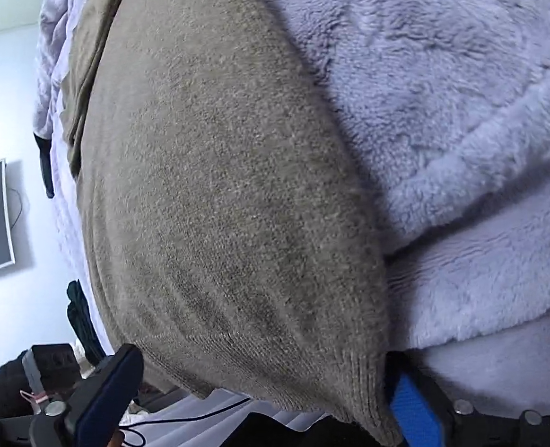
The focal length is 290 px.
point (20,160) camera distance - 129.5 centimeters
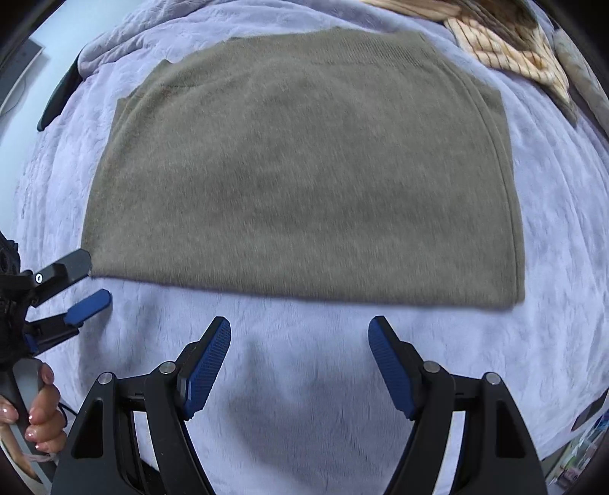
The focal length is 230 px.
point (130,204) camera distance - 18.0 centimeters
